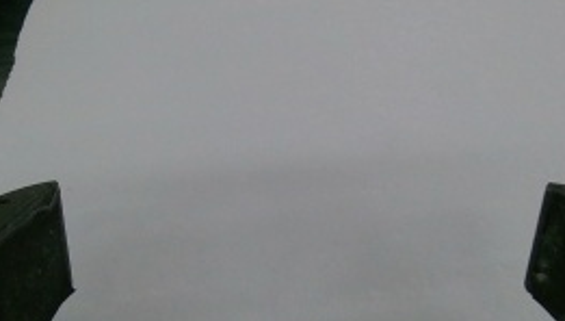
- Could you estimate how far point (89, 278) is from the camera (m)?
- 0.146 meters.
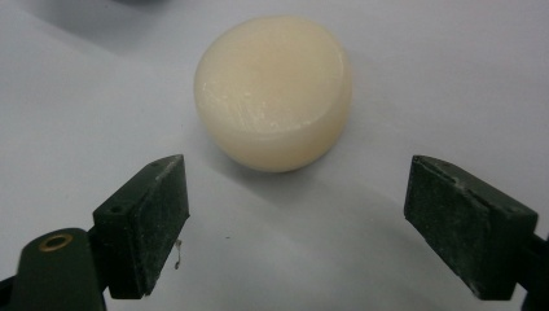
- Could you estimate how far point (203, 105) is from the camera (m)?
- 0.105 meters.
